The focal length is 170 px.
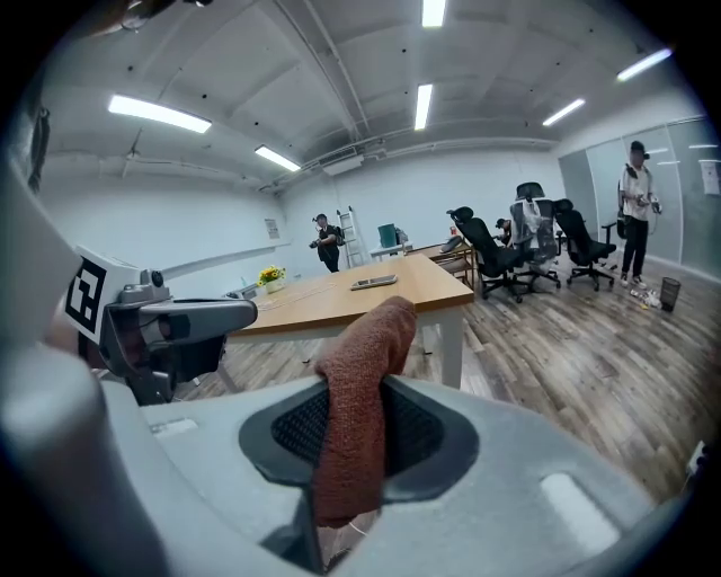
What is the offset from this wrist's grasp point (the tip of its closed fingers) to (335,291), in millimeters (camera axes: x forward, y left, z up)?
(542, 98, 52)

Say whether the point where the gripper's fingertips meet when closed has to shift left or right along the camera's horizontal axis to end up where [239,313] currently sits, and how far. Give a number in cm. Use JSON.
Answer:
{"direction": "left", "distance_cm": 9.9}

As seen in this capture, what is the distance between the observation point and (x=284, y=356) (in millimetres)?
1658

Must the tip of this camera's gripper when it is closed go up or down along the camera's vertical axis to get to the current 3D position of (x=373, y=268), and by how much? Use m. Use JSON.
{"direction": "up", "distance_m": 0.178}

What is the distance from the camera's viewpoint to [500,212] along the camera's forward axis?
331.0cm

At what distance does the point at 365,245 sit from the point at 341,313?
13.550 feet

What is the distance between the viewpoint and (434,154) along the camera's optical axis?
131.33 inches

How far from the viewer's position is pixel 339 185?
13.258 ft

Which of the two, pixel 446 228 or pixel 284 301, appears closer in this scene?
pixel 284 301

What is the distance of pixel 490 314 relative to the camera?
139.7 centimetres

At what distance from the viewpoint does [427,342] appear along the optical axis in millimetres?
1189

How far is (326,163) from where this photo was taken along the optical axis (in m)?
3.288

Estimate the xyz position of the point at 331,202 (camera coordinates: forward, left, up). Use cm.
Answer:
(421.6, 82.3, 238.2)

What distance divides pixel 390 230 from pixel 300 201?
144.22 inches

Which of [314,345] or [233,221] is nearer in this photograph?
[314,345]

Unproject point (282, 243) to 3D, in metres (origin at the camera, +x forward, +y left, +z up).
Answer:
(4.482, 2.281, 1.341)

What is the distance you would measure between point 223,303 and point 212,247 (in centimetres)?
369.0

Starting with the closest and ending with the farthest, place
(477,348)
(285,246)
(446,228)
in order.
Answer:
(477,348), (446,228), (285,246)

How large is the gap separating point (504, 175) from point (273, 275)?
211.71 inches

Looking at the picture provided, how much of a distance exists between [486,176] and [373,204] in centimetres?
297.0

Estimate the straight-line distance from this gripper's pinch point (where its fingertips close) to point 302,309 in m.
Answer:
0.458

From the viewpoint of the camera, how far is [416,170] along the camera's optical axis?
3552 mm

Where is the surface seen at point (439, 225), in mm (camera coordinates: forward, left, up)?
(3794, -1888, 1592)

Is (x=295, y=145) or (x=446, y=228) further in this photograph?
(x=446, y=228)

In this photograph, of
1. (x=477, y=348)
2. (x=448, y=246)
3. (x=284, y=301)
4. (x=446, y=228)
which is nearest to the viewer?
(x=284, y=301)

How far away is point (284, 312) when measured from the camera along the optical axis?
550mm

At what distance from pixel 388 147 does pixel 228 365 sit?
500.3cm
